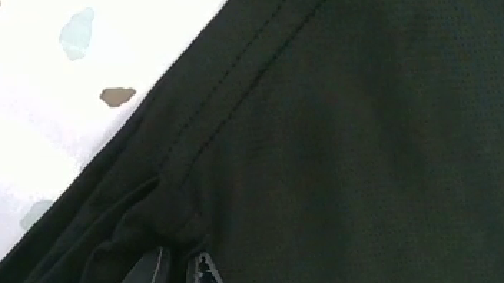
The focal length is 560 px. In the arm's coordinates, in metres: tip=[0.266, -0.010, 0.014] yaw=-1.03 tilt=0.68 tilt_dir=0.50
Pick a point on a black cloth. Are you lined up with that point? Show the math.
Black cloth: at (415, 107)
Going straight down, the gripper lands at: (178, 262)
Error right in the image ≈ 0.063 m
Error up in the image ≈ 0.041 m
Image right, in the arm's axes = (cos(yaw), sin(yaw)) = (cos(-1.03), sin(-1.03)) = (0.515, -0.857)
Image up, in the arm's axes = (-sin(yaw), cos(yaw)) = (0.857, 0.515)
Move = error right · image right + error up · image up = 0.063 · (0.515, -0.857) + 0.041 · (0.857, 0.515) = (0.068, -0.033) m
Goal = tip + move = (0.266, -0.010) + (0.068, -0.033) = (0.334, -0.043) m
Length of the move = √(0.068² + (-0.033)²) = 0.076 m
Lined up (within 0.02 m)? 0.076 ≥ 0.02, so no
